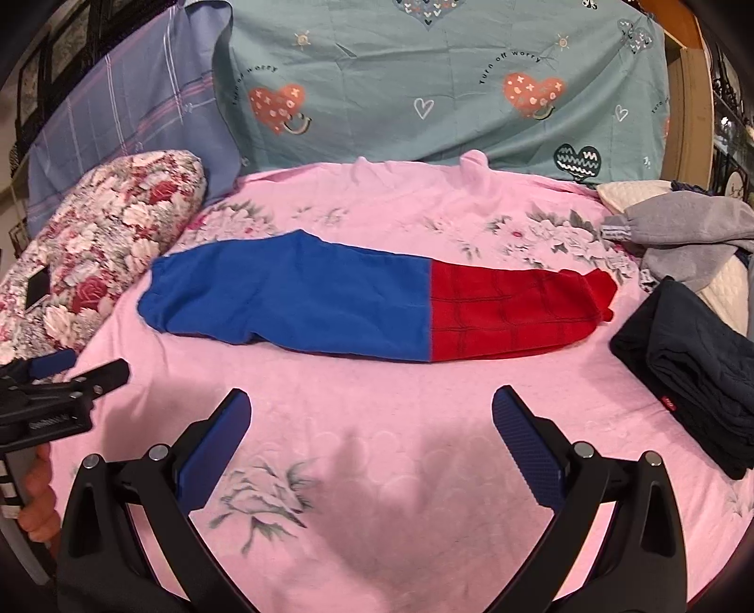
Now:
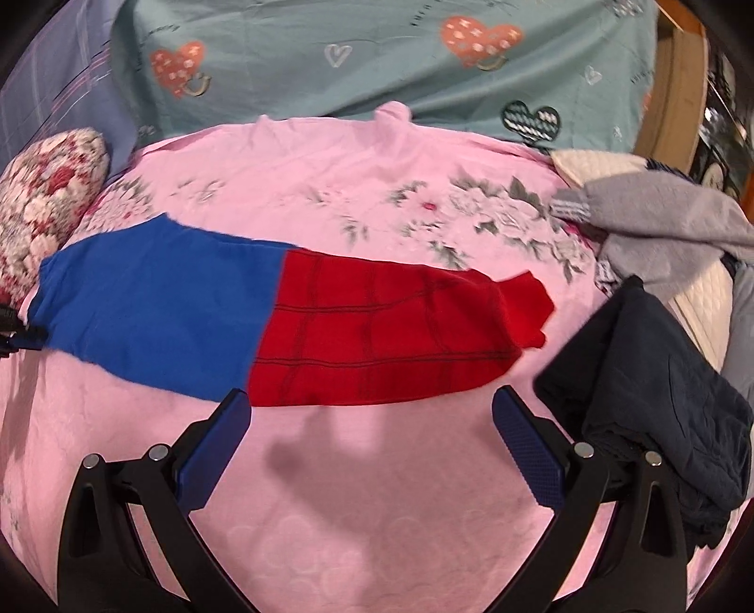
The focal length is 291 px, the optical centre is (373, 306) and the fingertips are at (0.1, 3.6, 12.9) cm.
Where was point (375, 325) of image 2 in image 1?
[506, 308]
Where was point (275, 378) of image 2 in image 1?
[452, 340]
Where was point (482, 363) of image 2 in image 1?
[582, 325]
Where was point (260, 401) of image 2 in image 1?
[443, 356]
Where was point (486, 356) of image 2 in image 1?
[583, 320]
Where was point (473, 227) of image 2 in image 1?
[550, 248]
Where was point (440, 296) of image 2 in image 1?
[548, 285]
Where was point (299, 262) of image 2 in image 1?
[441, 269]
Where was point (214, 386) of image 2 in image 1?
[402, 348]
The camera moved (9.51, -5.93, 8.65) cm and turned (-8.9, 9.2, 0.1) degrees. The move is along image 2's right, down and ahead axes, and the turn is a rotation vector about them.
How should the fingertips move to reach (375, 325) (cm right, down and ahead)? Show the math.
Same point in image 1: (506, 308)
Lens distortion: too large to triangulate
Depth ≈ 21.8 cm
Right of the camera = (x − centre x) × depth ÷ focal length = (375 − 373) × 21.8 ÷ 291 = 0.1 cm
Down from the camera = (y − centre y) × depth ÷ focal length = (325 − 306) × 21.8 ÷ 291 = 1.4 cm
Offset = (right, down, depth) − fingertips = (0.1, 1.4, 21.8) − (0.1, 3.6, 12.9) = (0.0, -2.2, 8.9) cm
Between the fingers? no
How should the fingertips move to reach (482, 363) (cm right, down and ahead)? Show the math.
Same point in image 1: (582, 325)
Lens distortion: large, but it mostly cancels out here
Corrected for the turn = (582, 325) rotated by (8.9, -9.2, -0.1) degrees = (518, 280)
Parallax in y = 280 − 363 = -83 px
Pixels from centre = 280 − 306 = -26 px
Depth = (focal length × move down − pixels from centre × move ahead) ÷ parallax = (291 × (-5.93) − (-26) × 8.65) ÷ (-83) = (-1725.63 − (-224.9)) ÷ (-83) = -1500.73 ÷ (-83) = 18.1 cm
Right of the camera ≈ 7.2 cm
Down from the camera ≈ 3.8 cm
Offset = (right, down, depth) − fingertips = (7.2, 3.8, 18.1) − (0.1, 3.6, 12.9) = (7.1, 0.2, 5.2) cm
Between the fingers? no
